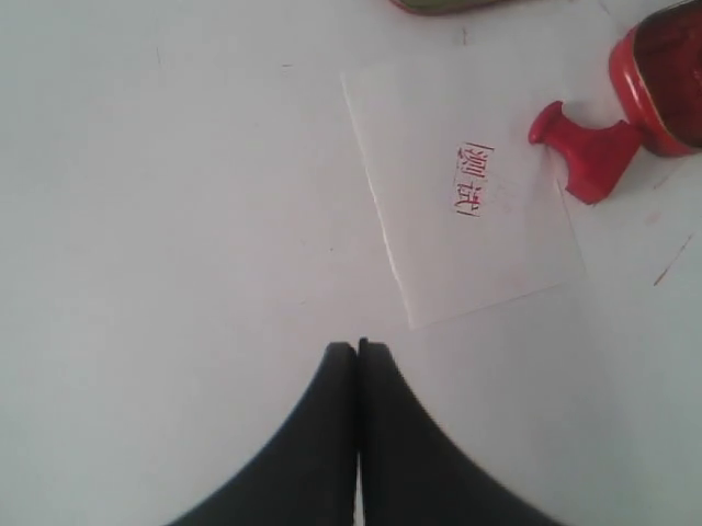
If I push the red stamp from its left side, will it move away from the centre or toward the centre of the photo? Away from the centre.
To slip past the paper at column 476, row 227 without contact, should the gripper travel along the right or left part of the frame? Left.
